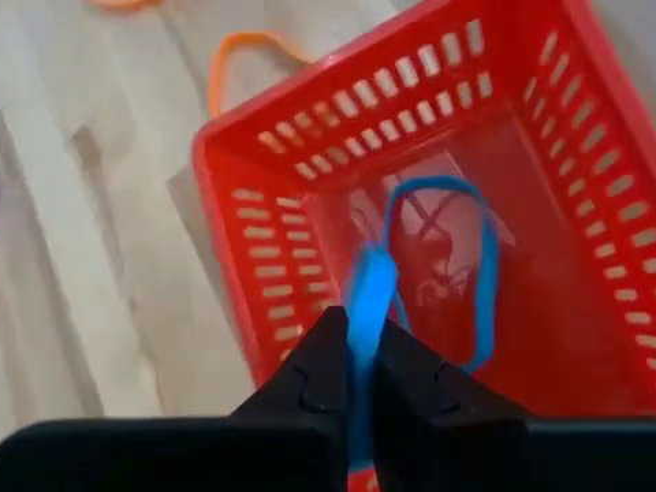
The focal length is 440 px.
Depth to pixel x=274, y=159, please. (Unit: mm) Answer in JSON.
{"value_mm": 156}

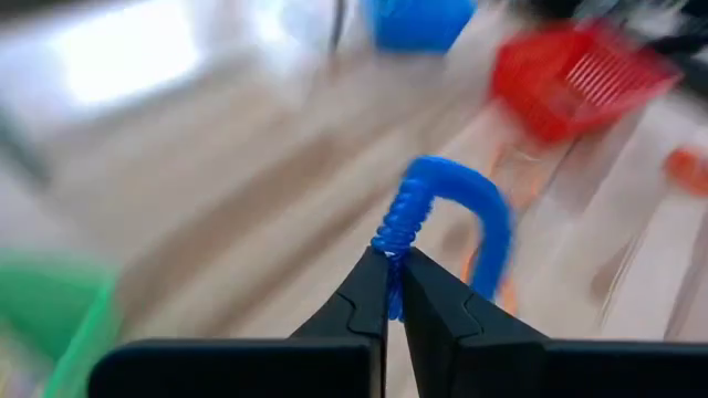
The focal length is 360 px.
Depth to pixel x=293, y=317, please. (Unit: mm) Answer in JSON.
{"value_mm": 233}

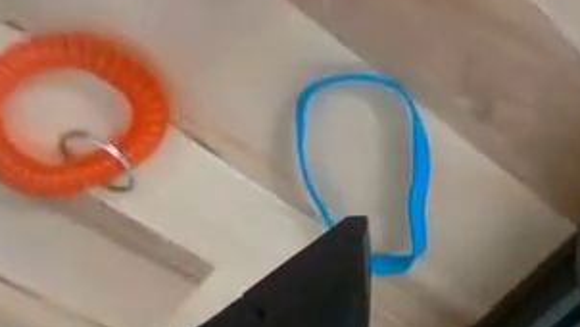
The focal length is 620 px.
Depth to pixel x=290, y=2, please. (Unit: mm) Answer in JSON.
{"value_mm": 181}

